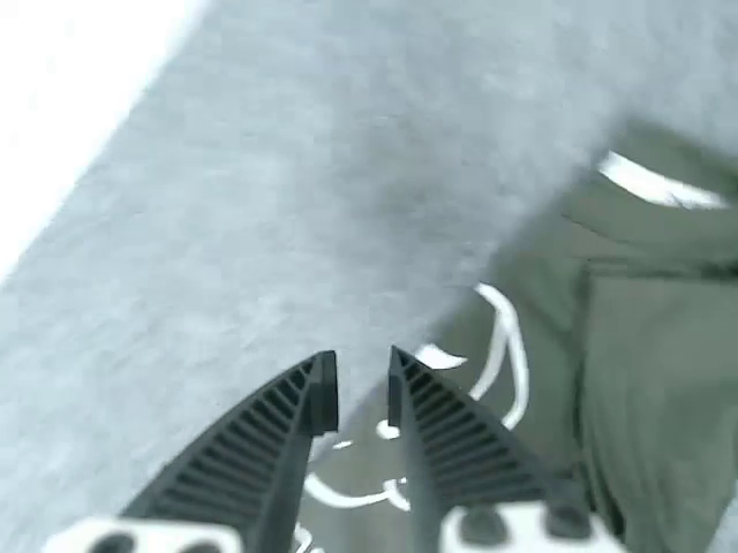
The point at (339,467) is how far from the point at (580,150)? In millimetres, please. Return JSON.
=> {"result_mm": 196}
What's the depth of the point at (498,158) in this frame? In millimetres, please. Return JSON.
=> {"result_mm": 261}
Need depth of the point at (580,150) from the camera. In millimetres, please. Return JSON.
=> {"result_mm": 251}
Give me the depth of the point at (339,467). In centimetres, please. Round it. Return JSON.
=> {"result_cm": 26}
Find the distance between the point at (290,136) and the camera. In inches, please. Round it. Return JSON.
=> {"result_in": 12}
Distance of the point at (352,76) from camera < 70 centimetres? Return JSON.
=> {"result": true}
